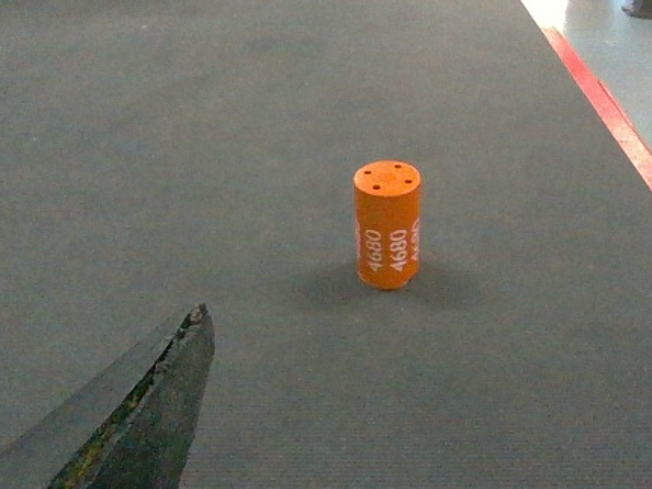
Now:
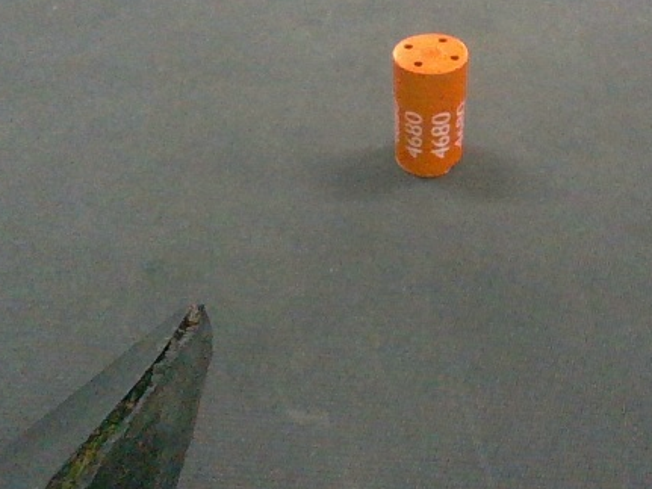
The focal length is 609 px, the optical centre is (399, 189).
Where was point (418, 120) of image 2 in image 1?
[377, 237]
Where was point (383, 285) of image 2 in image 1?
[348, 391]
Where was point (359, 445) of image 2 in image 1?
out of view
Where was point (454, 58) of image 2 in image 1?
[408, 182]
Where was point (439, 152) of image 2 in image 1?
[397, 265]
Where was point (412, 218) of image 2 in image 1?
[373, 327]
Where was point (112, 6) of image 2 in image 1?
[90, 138]
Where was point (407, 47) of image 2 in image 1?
[366, 173]
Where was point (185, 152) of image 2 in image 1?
[159, 272]
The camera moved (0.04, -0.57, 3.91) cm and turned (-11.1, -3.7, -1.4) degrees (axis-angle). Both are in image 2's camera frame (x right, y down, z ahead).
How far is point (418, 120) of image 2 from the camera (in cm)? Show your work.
In image 1: (377, 237)
Lens distortion: small
Corrected for the turn = (377, 237) rotated by (11.1, 3.7, 1.4) degrees = (417, 119)
Parallax in x = 417 - 418 = -1 px, too small to triangulate
Estimated depth ≈ 36.1 cm
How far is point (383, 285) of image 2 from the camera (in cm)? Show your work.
In image 1: (348, 391)
Lens distortion: small
Corrected for the turn = (348, 391) rotated by (11.1, 3.7, 1.4) degrees = (386, 265)
Parallax in y = 265 - 285 = -20 px
Pixels from centre = 265 - 189 = 76 px
Depth = (focal length · move down - pixels from centre · move ahead) / parallax = (609 · (-0.57) - 76 · 3.91) / (-20) = (-347.13 - 297.16) / (-20) = -644.29 / (-20) = 32.2 cm
